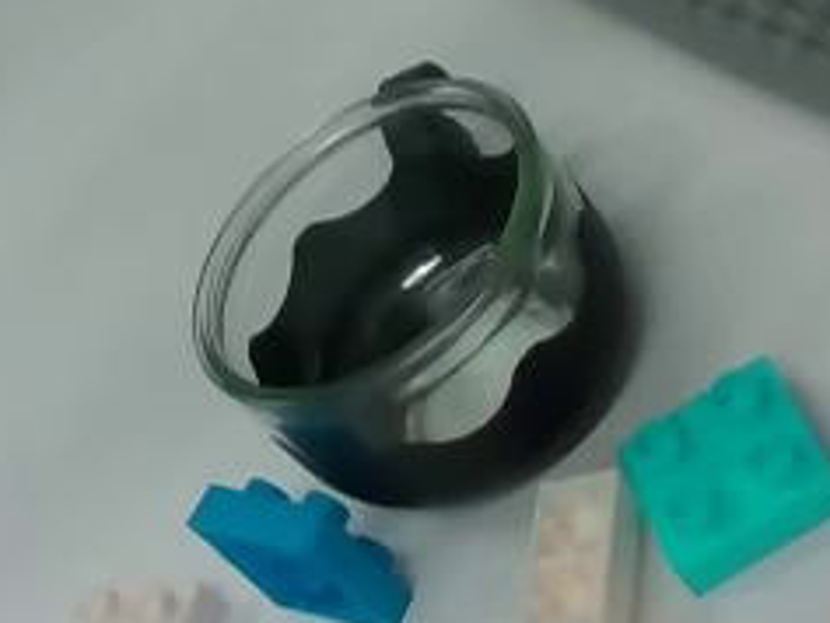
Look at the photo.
(1) If a detector's box for the blue block @ [295, 547] landed squarely on the teal block @ [730, 474], is the box displaced to the left or right of where it belongs?
Solution: right
(2) Seen from the camera, does reaching the teal block @ [730, 474] from its left put the hand between the blue block @ [295, 547] and the teal block @ [730, 474]?
Solution: yes
